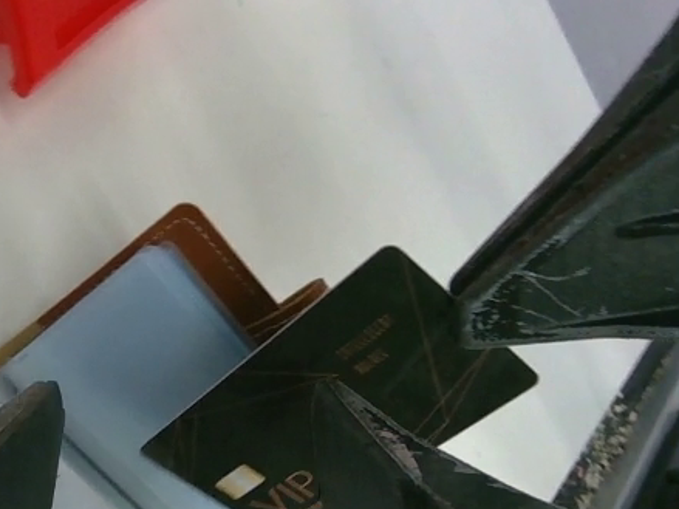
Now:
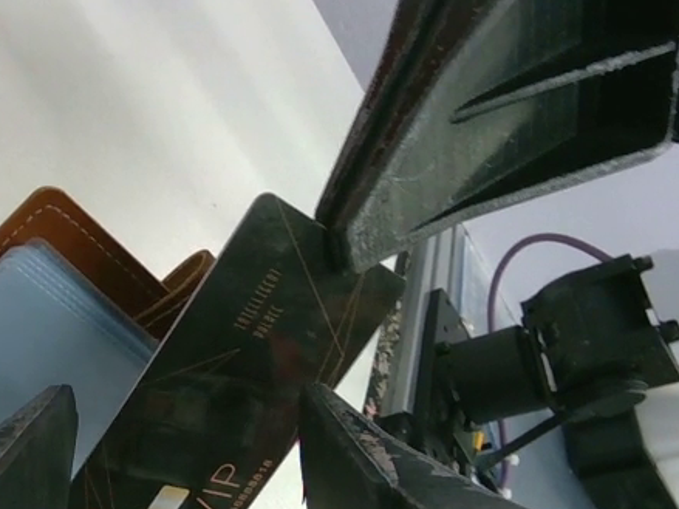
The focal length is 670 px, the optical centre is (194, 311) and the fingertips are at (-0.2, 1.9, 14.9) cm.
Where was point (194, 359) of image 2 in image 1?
[284, 370]
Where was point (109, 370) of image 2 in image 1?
[215, 368]
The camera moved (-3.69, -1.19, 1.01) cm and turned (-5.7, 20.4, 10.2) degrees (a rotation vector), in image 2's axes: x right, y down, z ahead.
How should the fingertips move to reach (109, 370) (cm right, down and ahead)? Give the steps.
Match in image 1: (215, 368)
Lens distortion: small
Without the rotation = (215, 368) rotated by (5.7, -20.4, -10.2) degrees = (-26, 319)
Parallax in x = -26 - 109 = -135 px
Pixels from centre = -26 - 194 = -220 px
Depth = (focal length * move right - pixels from centre * move ahead) / parallax = (670 * (-3.69) - (-220) * 1.01) / (-135) = (-2472.3 - (-222.2)) / (-135) = -2250.1 / (-135) = 16.7 cm
Right of the camera = (x - centre x) * depth / focal length = (109 - 194) * 16.7 / 670 = -2.1 cm
Down from the camera = (y - centre y) * depth / focal length = (370 - 311) * 16.7 / 670 = 1.5 cm
Offset = (right, down, depth) - fingertips = (-2.1, 1.5, 16.7) - (-0.2, 1.9, 14.9) = (-1.9, -0.4, 1.8) cm
Would the fingertips close on that exact spot? maybe
